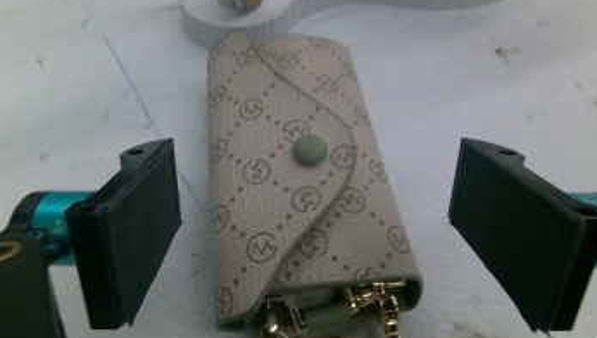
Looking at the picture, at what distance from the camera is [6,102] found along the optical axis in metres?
0.159

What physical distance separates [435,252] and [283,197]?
62mm

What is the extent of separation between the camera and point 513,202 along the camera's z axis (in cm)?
8.1

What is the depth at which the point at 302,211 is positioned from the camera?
4.19 inches

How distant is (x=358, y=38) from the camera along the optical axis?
0.641ft

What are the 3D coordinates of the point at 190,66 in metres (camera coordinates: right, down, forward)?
(-0.052, -0.050, 0.177)

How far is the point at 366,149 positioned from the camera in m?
0.129

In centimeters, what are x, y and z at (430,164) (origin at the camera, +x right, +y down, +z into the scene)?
(5.4, -0.2, 15.5)

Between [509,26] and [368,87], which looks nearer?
[368,87]

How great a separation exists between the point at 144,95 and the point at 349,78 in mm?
92

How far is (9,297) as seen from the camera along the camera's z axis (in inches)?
1.96

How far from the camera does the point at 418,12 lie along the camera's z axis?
21.0cm

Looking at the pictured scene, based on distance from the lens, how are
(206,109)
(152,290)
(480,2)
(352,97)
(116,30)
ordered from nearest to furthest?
(152,290) < (352,97) < (206,109) < (116,30) < (480,2)

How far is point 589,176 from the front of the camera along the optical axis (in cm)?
15.7

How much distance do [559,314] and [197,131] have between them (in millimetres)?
132

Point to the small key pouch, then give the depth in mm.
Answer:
[304, 190], 110 mm

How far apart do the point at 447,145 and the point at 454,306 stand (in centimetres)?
6.6

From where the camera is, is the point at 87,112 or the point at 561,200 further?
the point at 87,112
